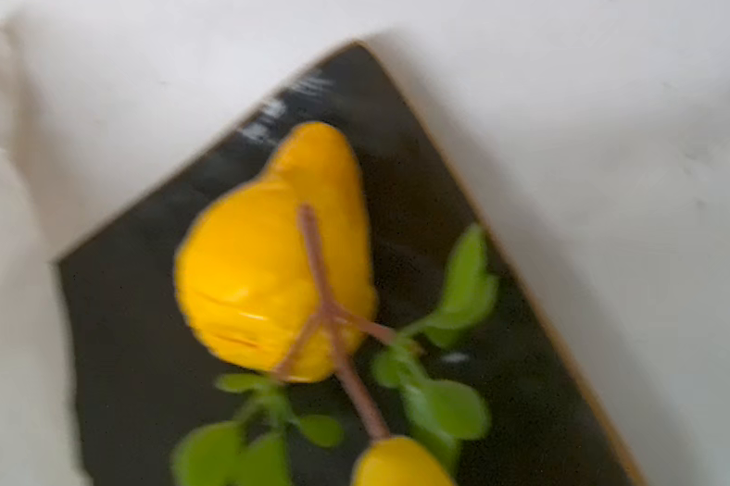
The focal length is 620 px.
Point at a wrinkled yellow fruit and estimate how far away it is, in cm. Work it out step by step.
Pixel: (246, 291)
Endpoints: (178, 302), (365, 206)
Apparent size = √((365 − 178)² + (302 − 206)²) = 210 px
Real size ≈ 6.9 cm
Depth = focal length × real size / apparent size = 620 × 6.9 / 210 = 20.4 cm
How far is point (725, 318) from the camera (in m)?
0.185
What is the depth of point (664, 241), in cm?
19.8
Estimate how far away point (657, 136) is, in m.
0.208
